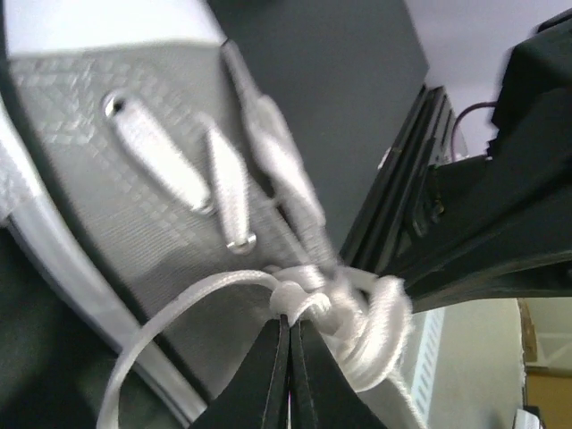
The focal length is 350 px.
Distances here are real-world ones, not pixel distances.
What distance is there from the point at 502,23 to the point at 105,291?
2.060 feet

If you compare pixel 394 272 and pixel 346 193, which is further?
pixel 346 193

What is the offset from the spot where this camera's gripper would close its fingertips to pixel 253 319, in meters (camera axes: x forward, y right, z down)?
(0.021, -0.012, 0.001)

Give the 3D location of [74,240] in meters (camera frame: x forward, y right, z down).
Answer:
(0.090, -0.055, 0.006)

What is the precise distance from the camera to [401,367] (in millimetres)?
264

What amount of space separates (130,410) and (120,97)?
0.321ft

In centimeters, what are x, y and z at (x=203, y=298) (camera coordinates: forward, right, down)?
(10.6, -2.5, 2.5)

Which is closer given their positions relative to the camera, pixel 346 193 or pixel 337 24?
pixel 346 193

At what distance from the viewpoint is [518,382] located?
614mm

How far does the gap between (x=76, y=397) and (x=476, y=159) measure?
1.298 feet

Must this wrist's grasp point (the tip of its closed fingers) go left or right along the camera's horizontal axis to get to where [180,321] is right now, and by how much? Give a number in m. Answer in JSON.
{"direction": "left", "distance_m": 0.032}

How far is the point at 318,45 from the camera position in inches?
10.75

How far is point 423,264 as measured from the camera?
0.106 metres

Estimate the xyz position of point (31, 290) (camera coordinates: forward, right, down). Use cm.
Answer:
(10.0, -7.4, 2.1)

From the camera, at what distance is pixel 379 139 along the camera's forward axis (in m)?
0.334

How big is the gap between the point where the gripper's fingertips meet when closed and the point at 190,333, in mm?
31

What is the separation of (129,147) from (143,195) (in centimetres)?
1.4

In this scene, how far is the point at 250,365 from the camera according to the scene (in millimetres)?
66

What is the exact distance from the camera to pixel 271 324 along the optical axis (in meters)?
0.086

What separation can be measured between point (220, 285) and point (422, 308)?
0.065 metres

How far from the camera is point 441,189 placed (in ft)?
1.247

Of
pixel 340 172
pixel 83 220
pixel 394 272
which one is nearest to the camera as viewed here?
pixel 83 220

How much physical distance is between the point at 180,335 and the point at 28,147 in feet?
0.209

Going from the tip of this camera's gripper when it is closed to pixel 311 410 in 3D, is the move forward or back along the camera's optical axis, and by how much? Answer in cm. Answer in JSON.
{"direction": "back", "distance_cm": 4.4}

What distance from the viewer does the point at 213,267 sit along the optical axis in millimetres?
112

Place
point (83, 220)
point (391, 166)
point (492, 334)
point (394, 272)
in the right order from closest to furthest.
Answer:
point (83, 220)
point (394, 272)
point (391, 166)
point (492, 334)

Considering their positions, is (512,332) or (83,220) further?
(512,332)
